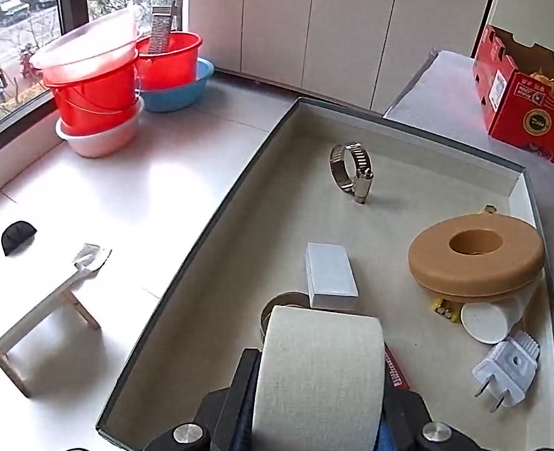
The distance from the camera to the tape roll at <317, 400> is 8 centimetres.
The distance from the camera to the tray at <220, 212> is 21 centimetres.
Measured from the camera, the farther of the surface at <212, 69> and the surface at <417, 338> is the surface at <212, 69>.
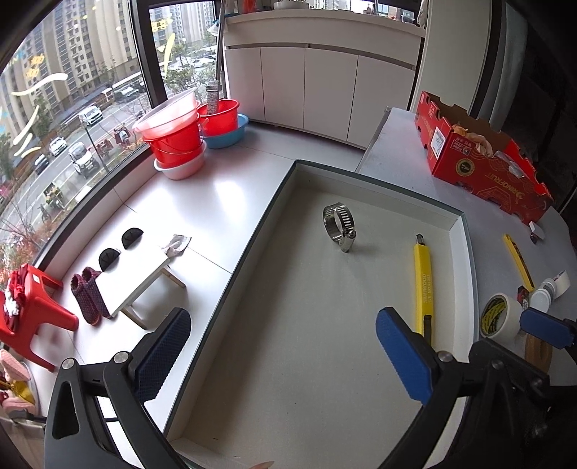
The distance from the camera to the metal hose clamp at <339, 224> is 18 centimetres.
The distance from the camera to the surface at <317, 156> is 120 centimetres.
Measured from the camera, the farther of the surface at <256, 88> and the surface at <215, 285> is the surface at <256, 88>.
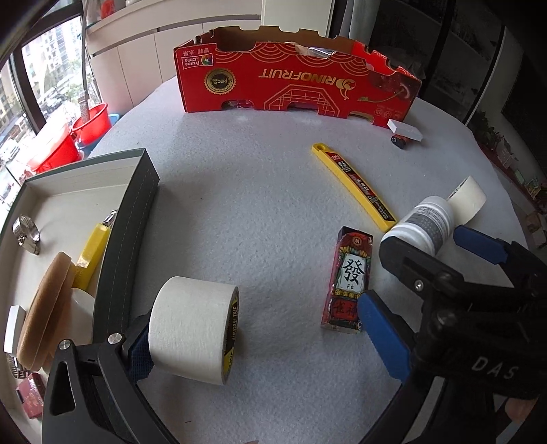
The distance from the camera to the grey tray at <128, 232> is 11 centimetres.
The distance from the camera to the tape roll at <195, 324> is 7 centimetres.
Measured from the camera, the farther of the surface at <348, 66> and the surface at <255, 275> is the surface at <348, 66>.
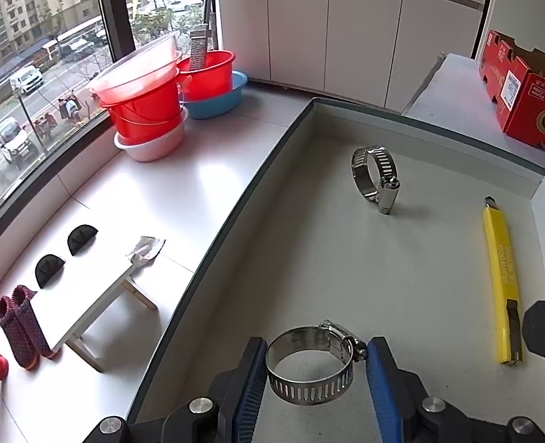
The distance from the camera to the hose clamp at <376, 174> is 18 centimetres.
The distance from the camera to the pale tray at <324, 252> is 18 centimetres.
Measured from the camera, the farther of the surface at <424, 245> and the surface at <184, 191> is the surface at <184, 191>.
